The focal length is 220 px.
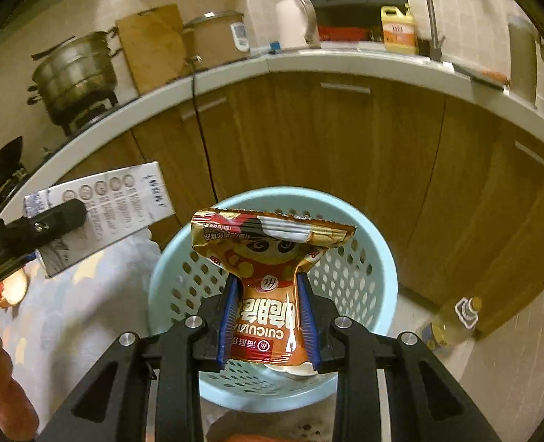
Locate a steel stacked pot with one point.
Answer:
(76,77)

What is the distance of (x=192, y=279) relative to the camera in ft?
0.949

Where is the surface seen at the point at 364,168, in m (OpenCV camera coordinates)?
(0.262, -0.150, 0.581)

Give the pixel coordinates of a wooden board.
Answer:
(153, 45)

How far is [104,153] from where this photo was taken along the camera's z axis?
389 millimetres

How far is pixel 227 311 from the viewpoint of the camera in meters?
0.083

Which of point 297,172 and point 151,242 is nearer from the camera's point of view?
point 151,242

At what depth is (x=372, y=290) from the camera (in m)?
0.214

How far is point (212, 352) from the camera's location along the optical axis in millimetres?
64

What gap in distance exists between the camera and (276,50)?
28.78 inches

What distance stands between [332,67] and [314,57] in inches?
2.26

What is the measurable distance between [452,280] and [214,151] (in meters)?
0.835

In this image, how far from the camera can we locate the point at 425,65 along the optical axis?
27.9 centimetres

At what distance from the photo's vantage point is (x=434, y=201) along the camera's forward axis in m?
0.457

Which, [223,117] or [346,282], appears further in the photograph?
[223,117]

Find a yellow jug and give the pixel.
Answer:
[398,27]

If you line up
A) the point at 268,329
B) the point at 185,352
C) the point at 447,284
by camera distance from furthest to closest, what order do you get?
the point at 447,284 → the point at 268,329 → the point at 185,352

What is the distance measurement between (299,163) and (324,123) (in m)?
0.217

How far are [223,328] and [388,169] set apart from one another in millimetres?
580

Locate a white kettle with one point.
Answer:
[297,21]

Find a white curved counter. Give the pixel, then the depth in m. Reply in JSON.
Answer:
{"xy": [299, 59], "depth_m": 0.489}

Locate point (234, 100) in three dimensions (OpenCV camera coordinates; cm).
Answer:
(-10.6, -34.9, 57.4)
